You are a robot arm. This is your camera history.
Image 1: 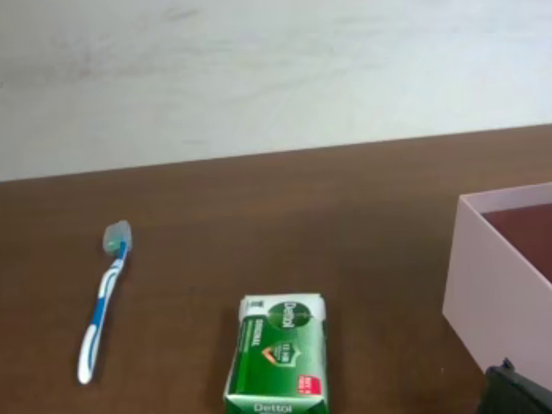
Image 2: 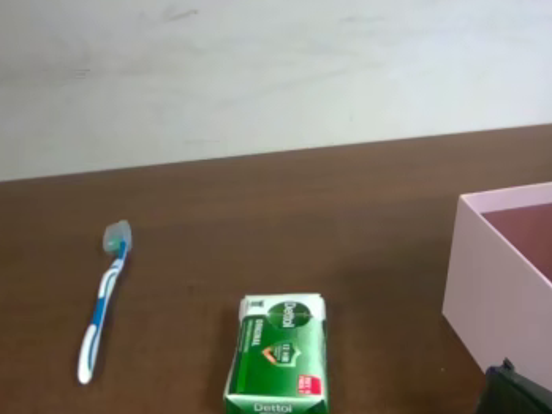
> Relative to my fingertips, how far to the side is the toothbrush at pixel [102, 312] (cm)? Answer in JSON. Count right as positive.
{"right_cm": -9.7}
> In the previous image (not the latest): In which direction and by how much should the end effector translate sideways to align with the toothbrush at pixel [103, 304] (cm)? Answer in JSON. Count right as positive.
{"right_cm": -9.8}
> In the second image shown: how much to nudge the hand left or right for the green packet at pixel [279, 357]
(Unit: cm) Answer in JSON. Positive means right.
{"right_cm": 2.6}
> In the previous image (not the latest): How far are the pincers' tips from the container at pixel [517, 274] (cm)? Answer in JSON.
{"answer_cm": 21.5}
